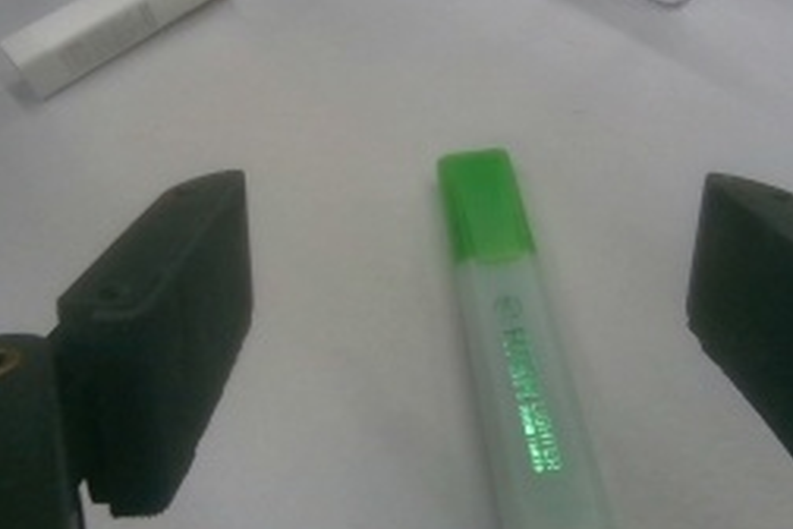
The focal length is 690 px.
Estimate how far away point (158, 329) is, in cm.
6.8
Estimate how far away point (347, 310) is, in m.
0.201
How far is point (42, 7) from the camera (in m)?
0.292
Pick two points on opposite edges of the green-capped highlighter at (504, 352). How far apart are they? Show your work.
Physical size ~ 2.3 cm
Edge pixels: (471, 360), (557, 341)
Size in the image = sqrt((557 - 471)**2 + (360 - 341)**2) = 88 px
